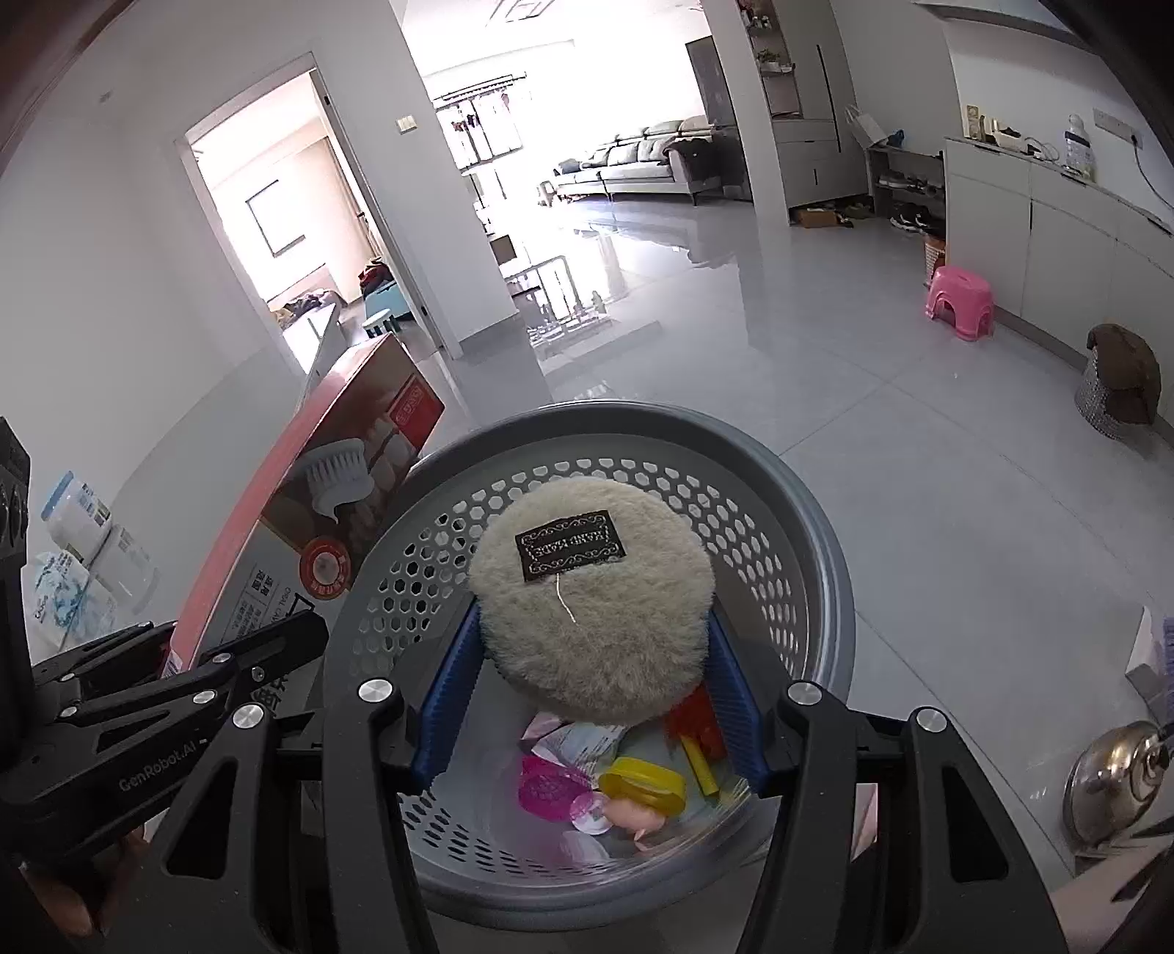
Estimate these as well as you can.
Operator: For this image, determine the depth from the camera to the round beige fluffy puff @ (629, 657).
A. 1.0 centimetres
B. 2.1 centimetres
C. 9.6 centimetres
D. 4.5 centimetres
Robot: C.
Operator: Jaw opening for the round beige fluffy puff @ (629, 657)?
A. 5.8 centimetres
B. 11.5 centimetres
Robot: A.
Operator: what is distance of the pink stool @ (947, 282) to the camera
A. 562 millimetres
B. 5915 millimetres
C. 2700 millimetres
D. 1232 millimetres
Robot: D.
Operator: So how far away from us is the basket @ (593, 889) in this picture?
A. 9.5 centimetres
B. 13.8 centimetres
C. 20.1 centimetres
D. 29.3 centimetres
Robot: A.
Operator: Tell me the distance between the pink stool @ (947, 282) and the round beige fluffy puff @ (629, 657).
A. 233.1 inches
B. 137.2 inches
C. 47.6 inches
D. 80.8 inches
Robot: D.
